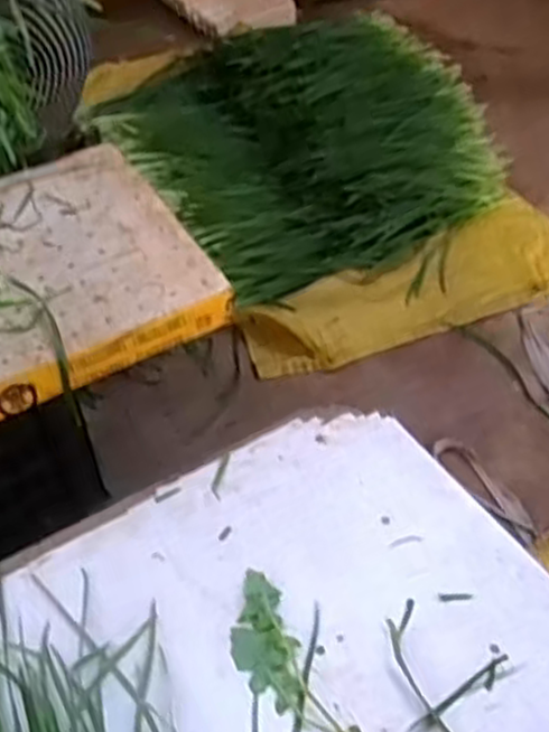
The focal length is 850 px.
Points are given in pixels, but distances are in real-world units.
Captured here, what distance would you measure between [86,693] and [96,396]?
0.585 m

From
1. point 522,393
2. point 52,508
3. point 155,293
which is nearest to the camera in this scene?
point 155,293

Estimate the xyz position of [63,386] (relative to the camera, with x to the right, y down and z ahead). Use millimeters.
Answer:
(-200, 20, 803)

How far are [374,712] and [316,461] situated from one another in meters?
0.218

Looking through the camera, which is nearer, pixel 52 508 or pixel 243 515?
pixel 243 515

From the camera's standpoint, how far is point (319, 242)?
1278 millimetres

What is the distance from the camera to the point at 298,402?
112.1 cm

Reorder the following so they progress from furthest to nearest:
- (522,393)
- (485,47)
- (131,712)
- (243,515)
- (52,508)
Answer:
1. (485,47)
2. (522,393)
3. (52,508)
4. (243,515)
5. (131,712)

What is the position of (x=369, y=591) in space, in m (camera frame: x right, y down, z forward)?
(0.071, 0.169, 0.629)

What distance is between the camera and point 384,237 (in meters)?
1.277

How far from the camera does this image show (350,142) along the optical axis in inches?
51.36

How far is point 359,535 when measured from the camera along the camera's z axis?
665 mm

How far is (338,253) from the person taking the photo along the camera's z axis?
4.174 feet

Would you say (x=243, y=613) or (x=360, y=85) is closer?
(x=243, y=613)

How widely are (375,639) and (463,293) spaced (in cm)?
72.0

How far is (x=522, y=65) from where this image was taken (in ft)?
5.755

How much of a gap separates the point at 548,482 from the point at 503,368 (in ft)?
0.608

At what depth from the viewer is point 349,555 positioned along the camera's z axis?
653mm

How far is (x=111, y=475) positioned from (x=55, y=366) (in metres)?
0.259

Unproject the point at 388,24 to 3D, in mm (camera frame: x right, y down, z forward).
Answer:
(196, -589, 1513)

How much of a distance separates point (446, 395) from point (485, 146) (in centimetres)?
47.9

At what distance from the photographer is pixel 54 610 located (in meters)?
0.623

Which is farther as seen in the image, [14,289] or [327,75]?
[327,75]
